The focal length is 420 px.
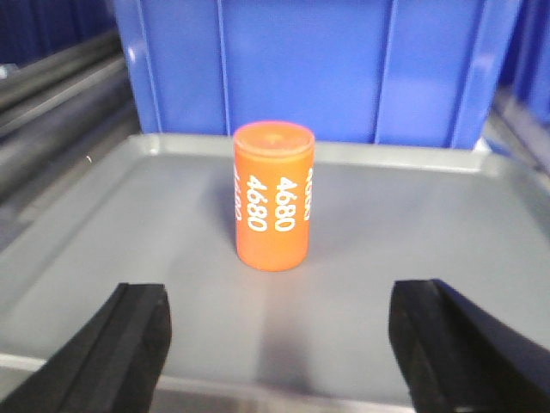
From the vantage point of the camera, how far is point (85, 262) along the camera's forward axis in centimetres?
27.2

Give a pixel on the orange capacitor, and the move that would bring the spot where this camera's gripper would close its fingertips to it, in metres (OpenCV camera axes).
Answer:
(273, 196), offset (-0.001, -0.027, 0.114)

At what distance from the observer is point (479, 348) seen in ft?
0.286

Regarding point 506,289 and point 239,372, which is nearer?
point 239,372

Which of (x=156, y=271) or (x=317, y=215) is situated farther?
(x=317, y=215)

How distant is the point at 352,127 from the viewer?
0.390m

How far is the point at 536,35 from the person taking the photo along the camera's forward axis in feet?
1.497

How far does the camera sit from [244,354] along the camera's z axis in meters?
0.212

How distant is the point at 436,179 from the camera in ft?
1.209

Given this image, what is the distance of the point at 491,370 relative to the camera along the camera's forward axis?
0.083m

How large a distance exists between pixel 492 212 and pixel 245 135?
0.676ft

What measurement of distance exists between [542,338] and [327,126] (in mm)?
236

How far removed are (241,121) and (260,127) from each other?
0.153 m

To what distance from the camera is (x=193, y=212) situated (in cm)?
32.1

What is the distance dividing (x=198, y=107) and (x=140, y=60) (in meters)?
0.064

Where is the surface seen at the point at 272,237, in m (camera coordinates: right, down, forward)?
(-0.001, 0.027, 0.249)

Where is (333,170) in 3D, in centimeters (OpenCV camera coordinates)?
(5.1, -1.9, 37.9)

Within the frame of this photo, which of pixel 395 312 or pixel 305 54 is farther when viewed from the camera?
pixel 305 54
